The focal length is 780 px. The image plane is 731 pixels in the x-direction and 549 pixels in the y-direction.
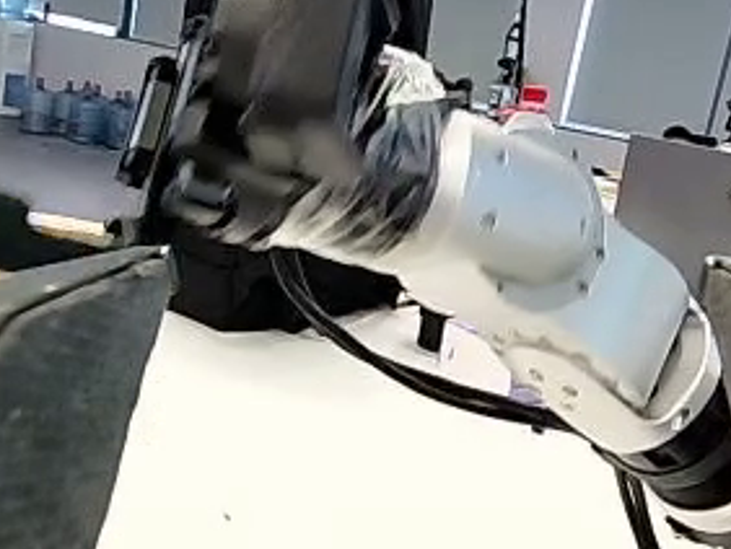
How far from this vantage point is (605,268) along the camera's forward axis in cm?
24.3

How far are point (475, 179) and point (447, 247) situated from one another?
21mm

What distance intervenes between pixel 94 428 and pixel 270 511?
0.47 metres

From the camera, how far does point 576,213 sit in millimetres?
232

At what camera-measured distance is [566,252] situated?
0.23m

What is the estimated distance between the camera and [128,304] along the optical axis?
9.2 cm

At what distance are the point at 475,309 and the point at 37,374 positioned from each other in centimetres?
17.6

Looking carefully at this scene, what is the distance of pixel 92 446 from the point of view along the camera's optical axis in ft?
0.28

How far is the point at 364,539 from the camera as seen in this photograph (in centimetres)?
51.2

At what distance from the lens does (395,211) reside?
0.704 ft

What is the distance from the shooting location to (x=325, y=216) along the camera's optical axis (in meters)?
0.21

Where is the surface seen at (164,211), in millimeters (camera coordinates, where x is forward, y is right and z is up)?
(204, -50, 16)

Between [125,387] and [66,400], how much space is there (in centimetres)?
1.3

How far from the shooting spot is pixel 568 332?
0.778 ft

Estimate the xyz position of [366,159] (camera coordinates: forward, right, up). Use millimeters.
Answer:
(199, 0, 29)

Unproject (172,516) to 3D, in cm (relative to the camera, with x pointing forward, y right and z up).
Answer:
(50.7, -11.6, -14.8)

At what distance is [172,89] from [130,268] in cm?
11.3
